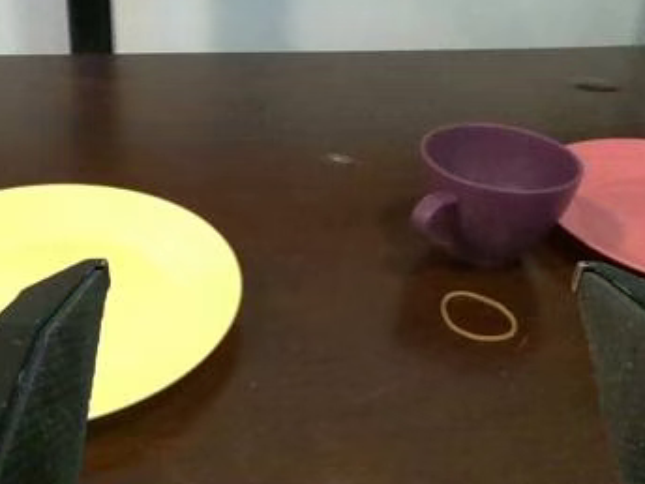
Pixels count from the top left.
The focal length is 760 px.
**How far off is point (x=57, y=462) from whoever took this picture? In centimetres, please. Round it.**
8

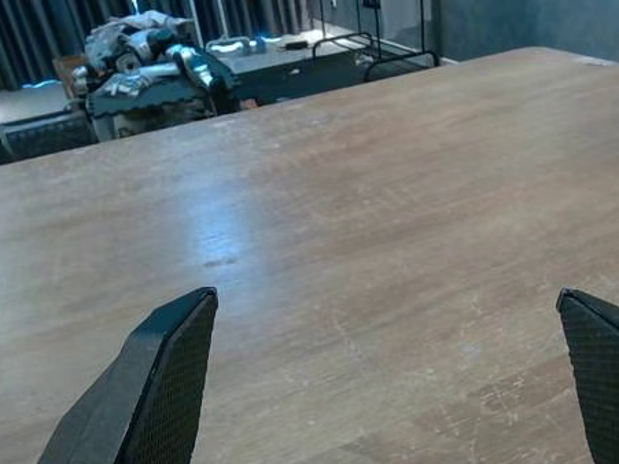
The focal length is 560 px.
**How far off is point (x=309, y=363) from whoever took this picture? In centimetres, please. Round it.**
30

